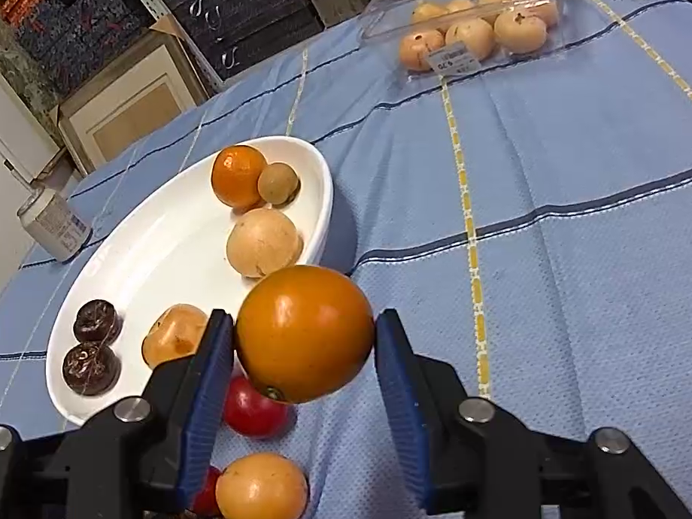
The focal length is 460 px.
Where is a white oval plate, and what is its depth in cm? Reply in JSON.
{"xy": [165, 254], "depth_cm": 38.5}
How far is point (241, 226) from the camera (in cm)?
28.2
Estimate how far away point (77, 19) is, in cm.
142.9
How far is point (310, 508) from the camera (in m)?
0.167
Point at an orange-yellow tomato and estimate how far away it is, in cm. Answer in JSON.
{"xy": [261, 489], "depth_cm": 16.0}
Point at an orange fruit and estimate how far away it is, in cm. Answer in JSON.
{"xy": [302, 332], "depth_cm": 11.1}
